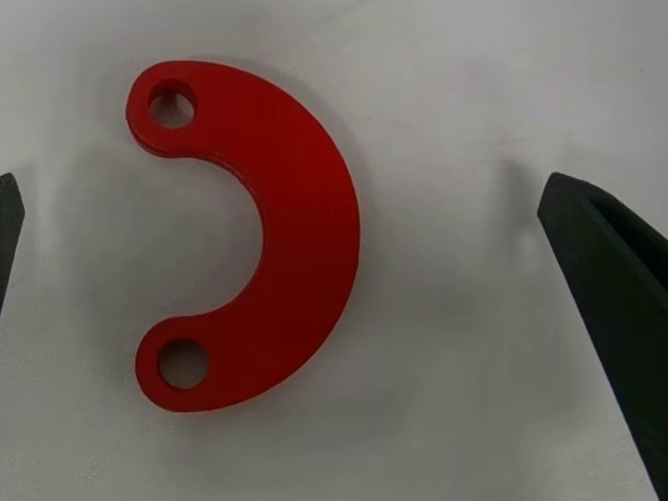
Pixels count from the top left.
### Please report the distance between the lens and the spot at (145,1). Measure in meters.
0.142 meters

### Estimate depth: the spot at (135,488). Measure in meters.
0.129 meters

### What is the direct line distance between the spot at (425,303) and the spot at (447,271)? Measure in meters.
0.008 meters

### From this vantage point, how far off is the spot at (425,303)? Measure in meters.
0.142 meters

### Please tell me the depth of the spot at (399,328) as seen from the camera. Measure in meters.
0.141 meters

